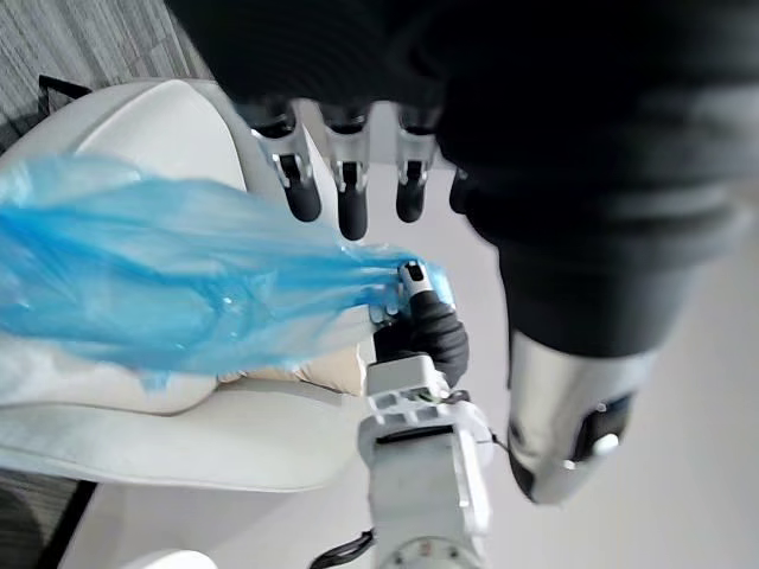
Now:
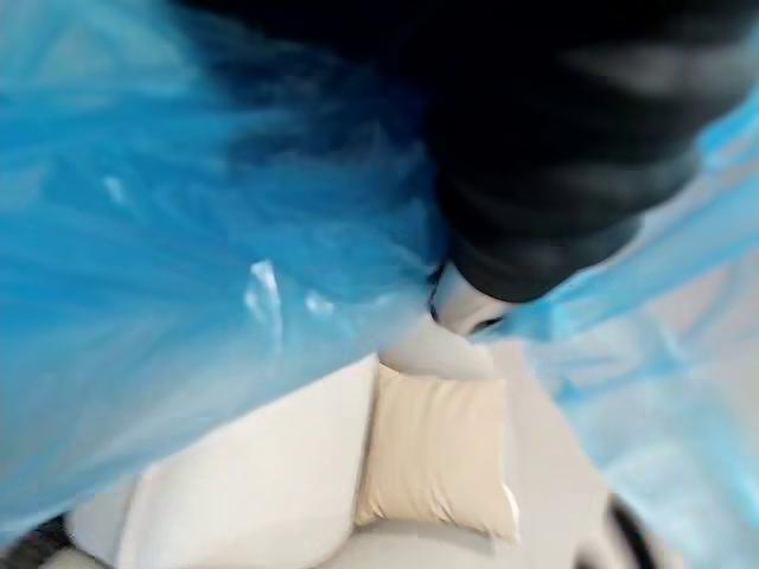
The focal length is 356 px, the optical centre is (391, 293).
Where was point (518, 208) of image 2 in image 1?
on the gripper
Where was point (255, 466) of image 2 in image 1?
hidden
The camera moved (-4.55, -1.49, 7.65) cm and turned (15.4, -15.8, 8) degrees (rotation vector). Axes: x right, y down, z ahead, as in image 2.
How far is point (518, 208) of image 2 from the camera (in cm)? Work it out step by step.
Match in image 1: it moves with the camera, so can't triangulate
Depth by eye ≈ 6.4 cm
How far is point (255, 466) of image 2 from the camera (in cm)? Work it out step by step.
Match in image 1: hidden, so can't triangulate
Depth by eye ≈ 49.7 cm
